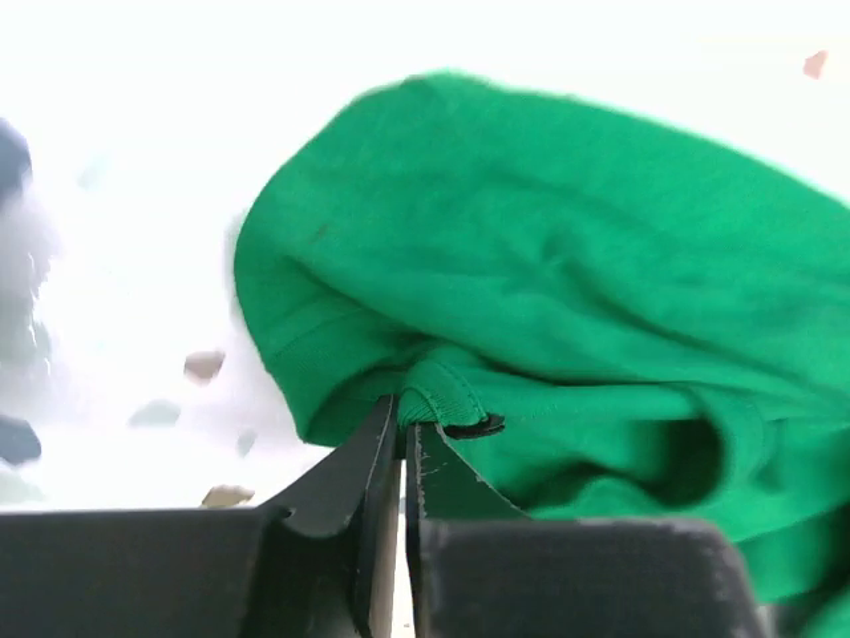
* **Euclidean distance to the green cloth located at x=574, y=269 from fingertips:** 0.07 metres.
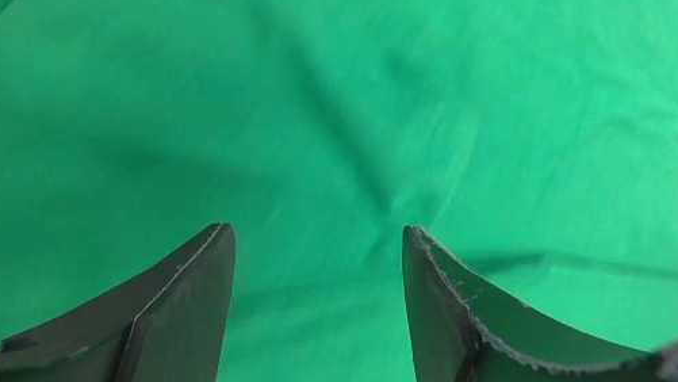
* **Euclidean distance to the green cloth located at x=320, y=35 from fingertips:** 0.08 metres.
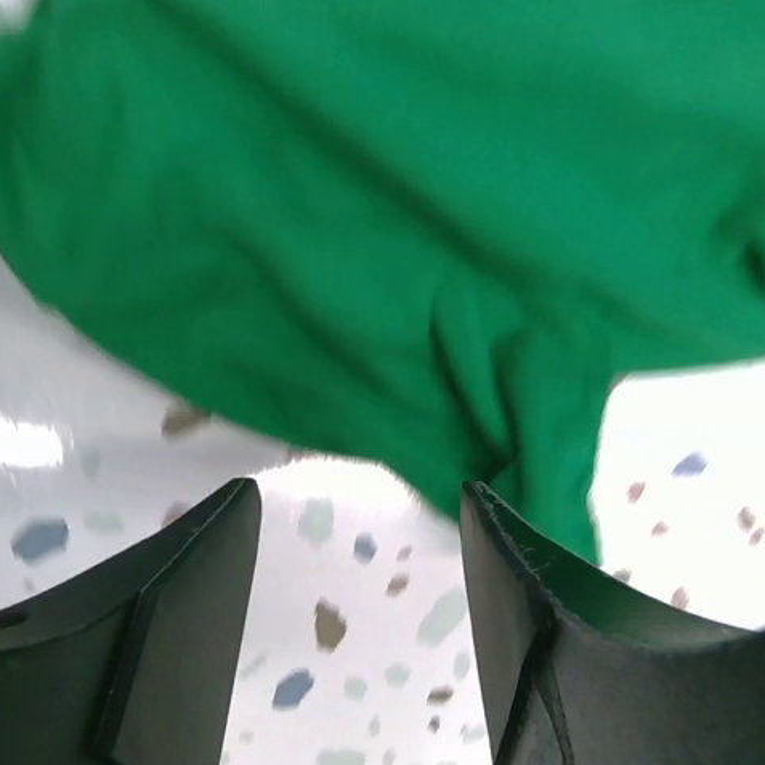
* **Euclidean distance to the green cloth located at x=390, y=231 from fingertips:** 0.09 metres.
